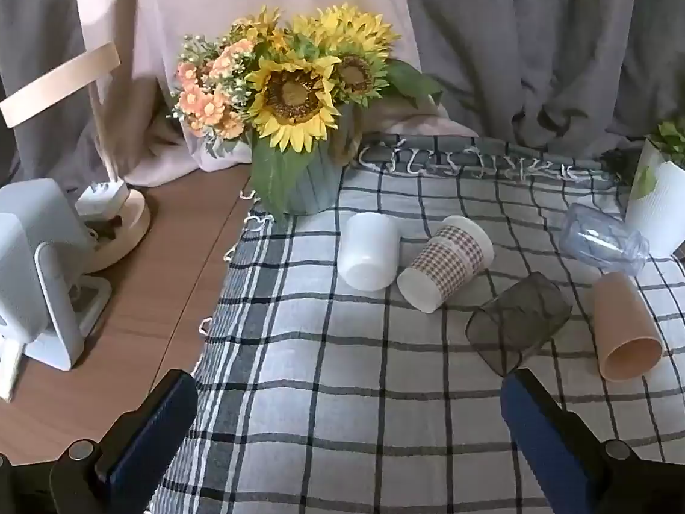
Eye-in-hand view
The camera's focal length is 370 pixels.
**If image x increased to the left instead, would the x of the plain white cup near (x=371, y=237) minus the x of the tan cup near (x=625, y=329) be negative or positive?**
positive

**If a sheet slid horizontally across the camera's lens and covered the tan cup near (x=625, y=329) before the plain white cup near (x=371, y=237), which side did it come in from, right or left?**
right

